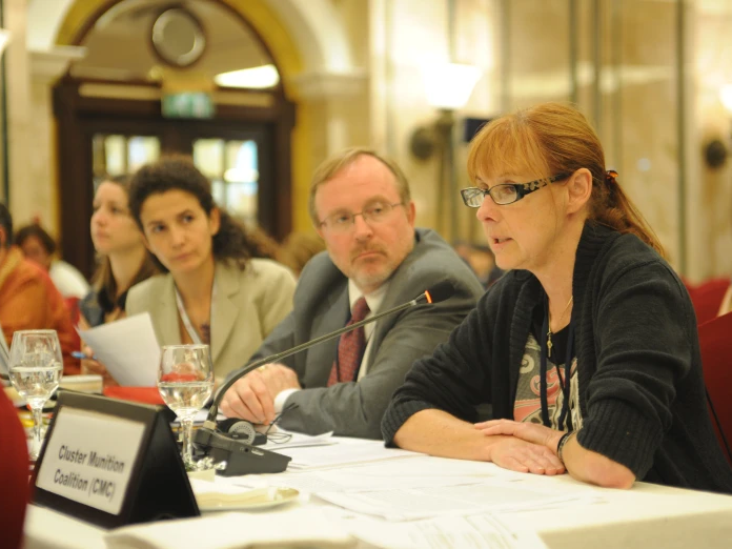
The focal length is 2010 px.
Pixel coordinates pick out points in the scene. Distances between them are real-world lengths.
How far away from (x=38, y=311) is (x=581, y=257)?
433 centimetres

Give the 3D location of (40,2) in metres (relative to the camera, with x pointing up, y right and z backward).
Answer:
(1.95, -2.34, -14.46)

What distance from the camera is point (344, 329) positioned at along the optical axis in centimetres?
397

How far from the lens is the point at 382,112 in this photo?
1666 cm

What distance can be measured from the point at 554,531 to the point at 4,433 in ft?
2.74

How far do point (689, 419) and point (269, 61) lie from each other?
46.3 feet

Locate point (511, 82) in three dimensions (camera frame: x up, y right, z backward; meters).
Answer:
(1.67, 1.27, -17.53)

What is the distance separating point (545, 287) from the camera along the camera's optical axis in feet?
13.4

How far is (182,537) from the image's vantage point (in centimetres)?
222

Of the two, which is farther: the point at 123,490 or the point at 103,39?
the point at 103,39

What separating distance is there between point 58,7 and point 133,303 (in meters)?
7.90

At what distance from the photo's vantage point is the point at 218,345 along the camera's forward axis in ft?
21.6

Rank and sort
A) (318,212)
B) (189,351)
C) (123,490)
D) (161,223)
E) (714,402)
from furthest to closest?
1. (161,223)
2. (318,212)
3. (714,402)
4. (189,351)
5. (123,490)

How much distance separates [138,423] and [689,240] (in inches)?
601

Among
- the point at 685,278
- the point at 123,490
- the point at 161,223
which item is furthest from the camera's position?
the point at 685,278

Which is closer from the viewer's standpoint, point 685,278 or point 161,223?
point 161,223

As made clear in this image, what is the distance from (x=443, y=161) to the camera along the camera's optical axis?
16.7m

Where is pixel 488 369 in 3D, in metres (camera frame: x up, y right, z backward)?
(-0.21, 0.26, -4.34)

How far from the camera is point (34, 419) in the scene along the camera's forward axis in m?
3.90

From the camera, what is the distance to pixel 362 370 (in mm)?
5243

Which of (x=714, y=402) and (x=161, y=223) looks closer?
(x=714, y=402)

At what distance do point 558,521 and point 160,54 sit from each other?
46.9 feet

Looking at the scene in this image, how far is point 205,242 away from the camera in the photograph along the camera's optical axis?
6810mm
